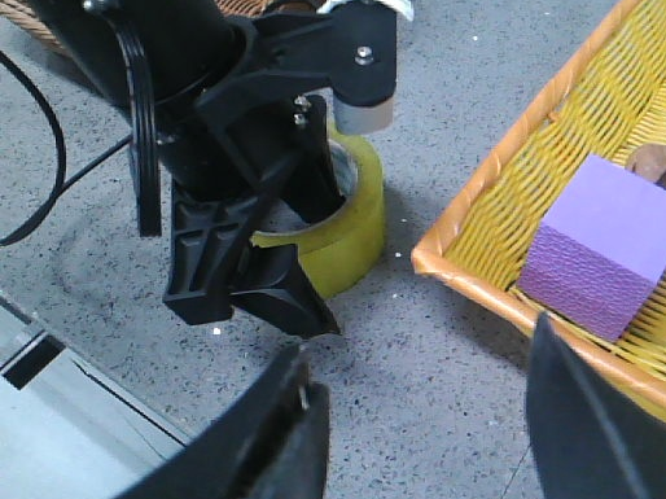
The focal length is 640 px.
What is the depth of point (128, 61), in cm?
21.3
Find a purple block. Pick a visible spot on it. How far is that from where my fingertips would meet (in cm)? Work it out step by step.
Where the fingertips would meet: pixel (426, 388), depth: about 11.7 cm
Purple block: pixel (609, 235), depth: about 30.6 cm
Ahead = object depth - fingertip depth = 30.6 - 11.7 = 18.9 cm
Right of the fingertips: about 9.2 cm
Down from the fingertips: about -2.1 cm
Total distance = sqrt(ahead^2 + right^2 + down^2) = sqrt(18.9^2 + 9.2^2 + (-2.1)^2) = 21.1 cm
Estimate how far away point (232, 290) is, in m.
0.262
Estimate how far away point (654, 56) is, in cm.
46.4
